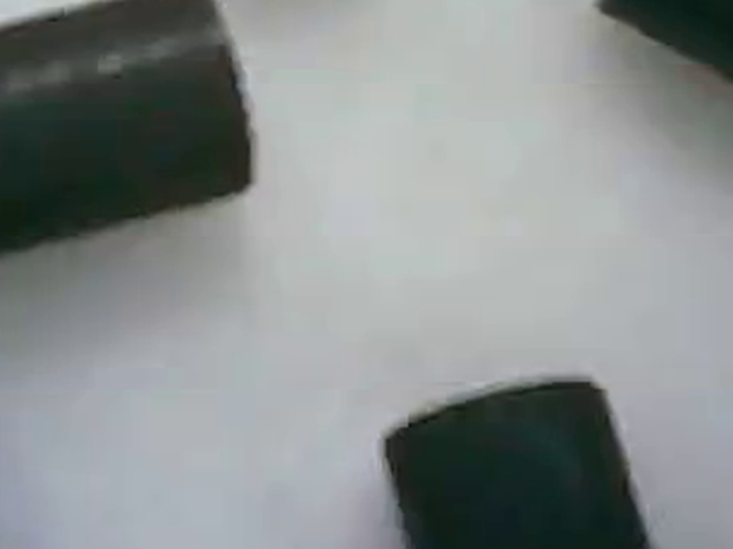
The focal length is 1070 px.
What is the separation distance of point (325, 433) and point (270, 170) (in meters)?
0.06

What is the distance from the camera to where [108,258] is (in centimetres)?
22.4

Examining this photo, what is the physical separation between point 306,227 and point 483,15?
5.7 cm

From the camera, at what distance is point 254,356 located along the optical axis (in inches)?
9.22

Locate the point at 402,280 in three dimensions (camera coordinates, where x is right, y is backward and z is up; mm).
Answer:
(8, -233, -1)

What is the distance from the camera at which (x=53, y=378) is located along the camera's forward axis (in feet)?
0.76

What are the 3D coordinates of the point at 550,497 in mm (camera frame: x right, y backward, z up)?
(33, -203, -40)

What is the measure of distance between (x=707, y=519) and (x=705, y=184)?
8.0 centimetres

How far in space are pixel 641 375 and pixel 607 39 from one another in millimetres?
76

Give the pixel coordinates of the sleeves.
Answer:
(20,134)

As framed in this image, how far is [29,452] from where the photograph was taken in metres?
0.23

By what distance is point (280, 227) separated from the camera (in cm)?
22.6

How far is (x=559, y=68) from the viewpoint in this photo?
0.22m

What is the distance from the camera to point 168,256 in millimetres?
225

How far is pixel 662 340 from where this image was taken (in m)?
0.24
